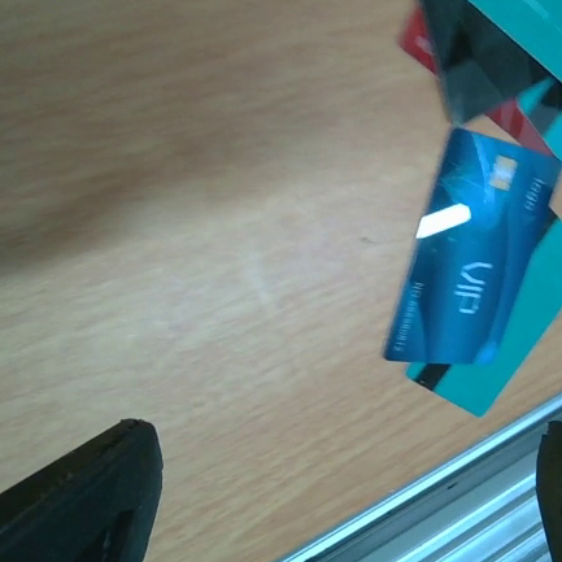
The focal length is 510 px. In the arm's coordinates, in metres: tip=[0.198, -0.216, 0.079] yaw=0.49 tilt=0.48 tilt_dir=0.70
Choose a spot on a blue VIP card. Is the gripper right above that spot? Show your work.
Blue VIP card: pixel (483, 226)
Going straight down, the gripper lands at: (244, 305)
Error right in the image ≈ 0.088 m
Error up in the image ≈ 0.016 m
Image right, in the arm's axes = (cos(yaw), sin(yaw)) = (cos(0.49), sin(0.49)) = (0.882, 0.471)
Image up, in the arm's axes = (-sin(yaw), cos(yaw)) = (-0.471, 0.882)
Move = error right · image right + error up · image up = 0.088 · (0.882, 0.471) + 0.016 · (-0.471, 0.882) = (0.070, 0.056) m
Target = tip + move = (0.198, -0.216) + (0.070, 0.056) = (0.268, -0.160) m
Distance to move = √(0.070² + 0.056²) = 0.090 m
Lined up (within 0.02 m)? 0.090 ≥ 0.02, so no
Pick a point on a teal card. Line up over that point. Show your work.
Teal card: pixel (561, 262)
Going straight down, the gripper lands at: (244, 305)
Error right in the image ≈ 0.131 m
Error up in the image ≈ -0.005 m (as if seen from straight overhead; perspective puts the point's pixel above the landing spot)
Image right, in the arm's axes = (cos(yaw), sin(yaw)) = (cos(0.49), sin(0.49)) = (0.882, 0.471)
Image up, in the arm's axes = (-sin(yaw), cos(yaw)) = (-0.471, 0.882)
Move = error right · image right + error up · image up = 0.131 · (0.882, 0.471) + (-0.005) · (-0.471, 0.882) = (0.118, 0.057) m
Target = tip + move = (0.198, -0.216) + (0.118, 0.057) = (0.316, -0.159) m
Distance to move = √(0.118² + 0.057²) = 0.131 m
Already lined up (within 0.02 m)? 0.131 ≥ 0.02, so no
